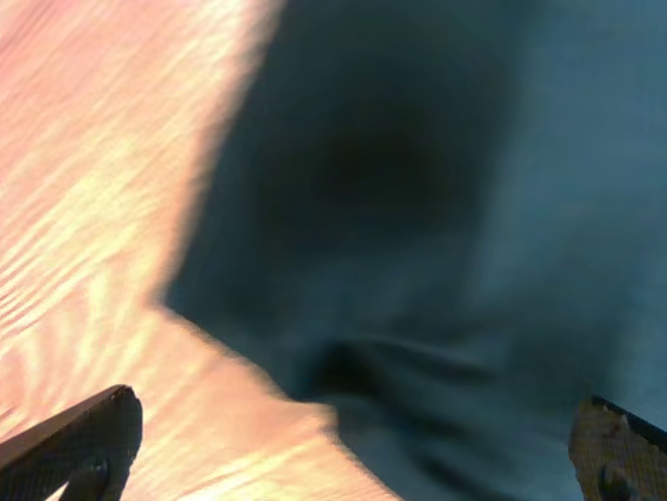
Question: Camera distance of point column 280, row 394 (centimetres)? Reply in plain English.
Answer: The estimated depth of point column 280, row 394 from the camera is 22.1cm.

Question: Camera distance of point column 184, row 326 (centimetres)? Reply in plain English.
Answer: The estimated depth of point column 184, row 326 from the camera is 21.8cm.

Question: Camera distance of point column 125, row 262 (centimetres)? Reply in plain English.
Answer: The estimated depth of point column 125, row 262 from the camera is 21.1cm.

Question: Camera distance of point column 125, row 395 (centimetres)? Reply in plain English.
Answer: The estimated depth of point column 125, row 395 from the camera is 9.3cm.

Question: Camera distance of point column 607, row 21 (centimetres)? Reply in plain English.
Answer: The estimated depth of point column 607, row 21 from the camera is 14.0cm.

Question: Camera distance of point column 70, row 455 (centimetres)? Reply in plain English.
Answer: The estimated depth of point column 70, row 455 from the camera is 7.6cm.

